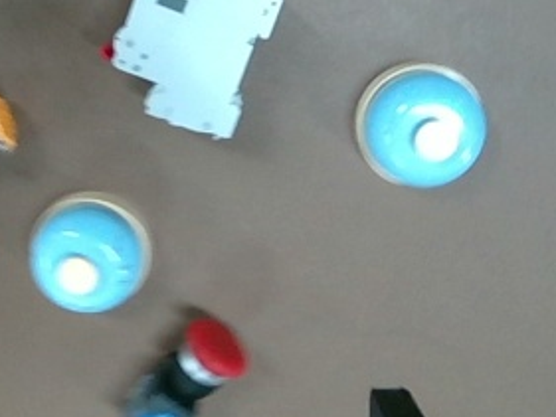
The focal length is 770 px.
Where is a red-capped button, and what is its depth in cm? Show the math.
Location: (214, 344)
Edge pixels: (194, 321), (240, 375)
Apparent size = sqrt((240 - 194)^2 + (375 - 321)^2) = 71 px
True size ≈ 3.8 cm
Depth = focal length * true size / apparent size = 770 * 3.8 / 71 = 41.2 cm
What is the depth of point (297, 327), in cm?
43.2
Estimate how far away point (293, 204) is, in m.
0.417
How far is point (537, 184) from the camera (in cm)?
40.7
